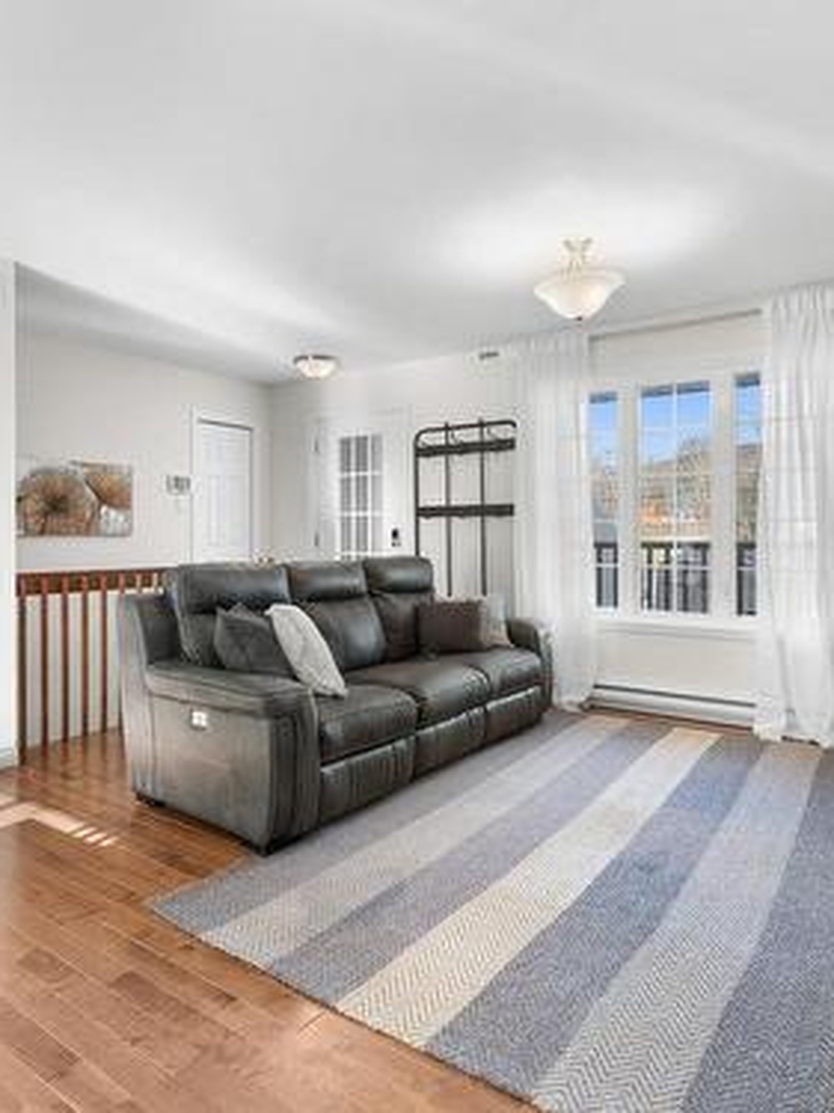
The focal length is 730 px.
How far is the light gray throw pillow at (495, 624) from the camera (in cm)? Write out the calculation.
Edges: (491, 594), (497, 647)
Physical size ≈ 32.3 cm
Size in the image = √((497 − 491)² + (647 − 594)²) = 53 px
Depth = focal length × physical size / size in the image = 730 × 32.3 / 53 = 444.9 cm
